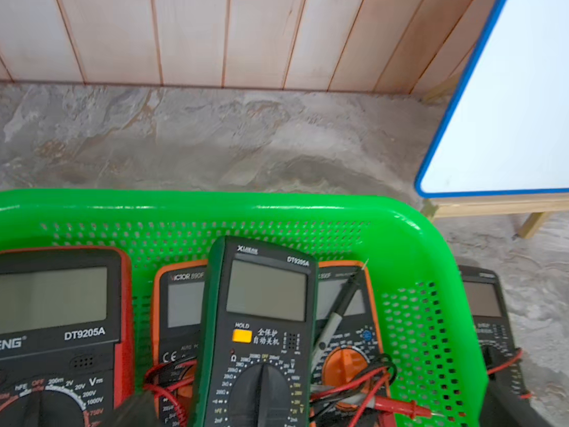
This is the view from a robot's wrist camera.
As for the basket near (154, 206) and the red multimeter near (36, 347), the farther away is the basket.
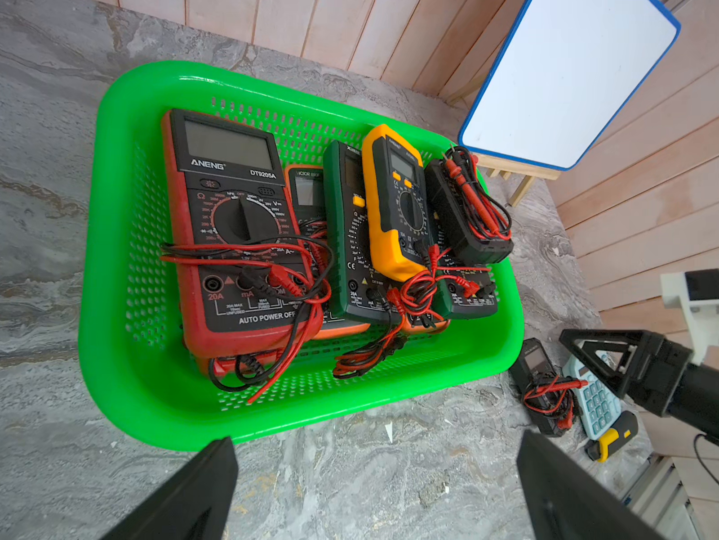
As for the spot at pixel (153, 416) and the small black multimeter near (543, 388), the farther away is the small black multimeter near (543, 388).
